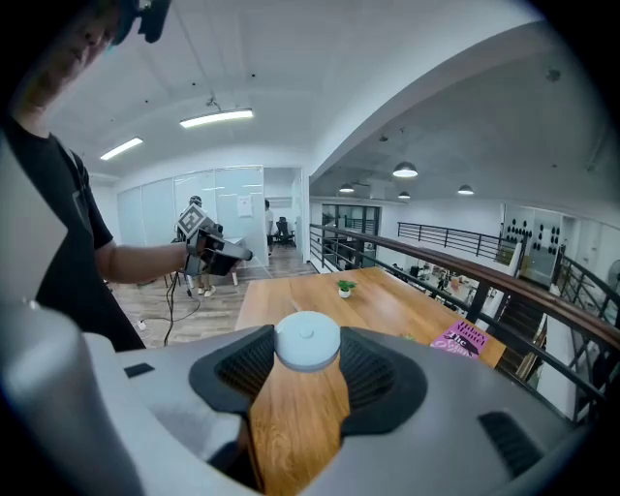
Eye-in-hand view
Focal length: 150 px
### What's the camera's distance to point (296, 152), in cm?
Approximately 302.2 centimetres.

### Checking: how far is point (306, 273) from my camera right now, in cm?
Approximately 320.8 centimetres.

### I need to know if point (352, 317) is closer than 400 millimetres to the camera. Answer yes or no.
No.

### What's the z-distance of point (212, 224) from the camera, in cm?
Approximately 33.0 centimetres.

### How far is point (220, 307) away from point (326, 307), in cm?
Approximately 195.2 centimetres.

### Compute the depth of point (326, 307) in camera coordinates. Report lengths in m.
Approximately 0.689 metres.

